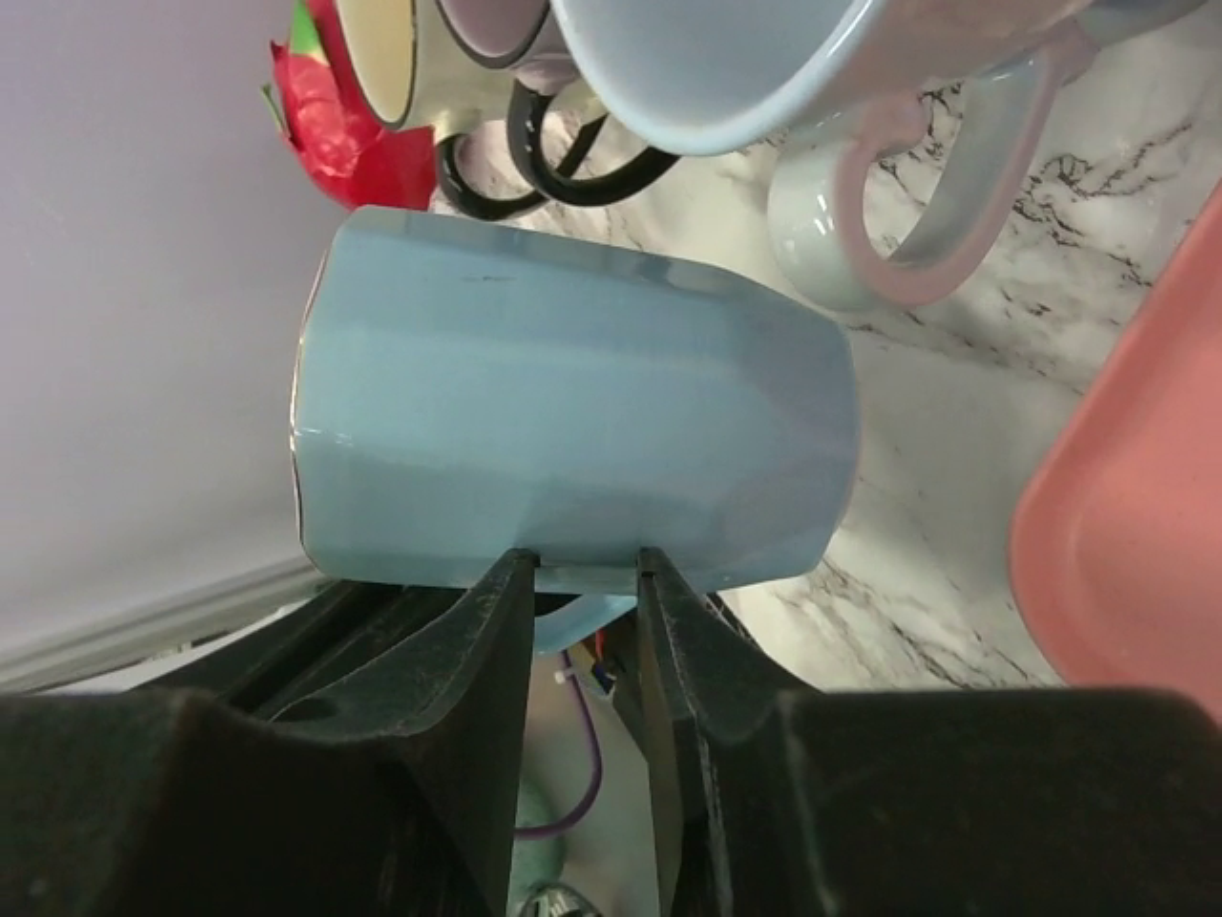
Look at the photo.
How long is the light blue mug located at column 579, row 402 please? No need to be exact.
0.11 m
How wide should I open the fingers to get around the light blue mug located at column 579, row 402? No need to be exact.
0.07 m
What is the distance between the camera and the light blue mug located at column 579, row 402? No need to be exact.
0.14 m
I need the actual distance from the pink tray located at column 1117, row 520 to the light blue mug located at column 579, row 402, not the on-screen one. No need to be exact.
0.12 m
